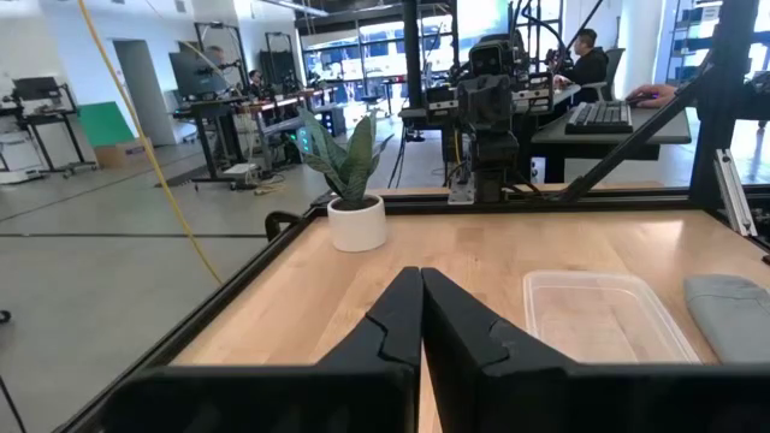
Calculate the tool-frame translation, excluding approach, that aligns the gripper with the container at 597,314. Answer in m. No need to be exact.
0.22m to the right and 0.19m down.
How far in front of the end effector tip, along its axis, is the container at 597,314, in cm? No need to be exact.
27cm.
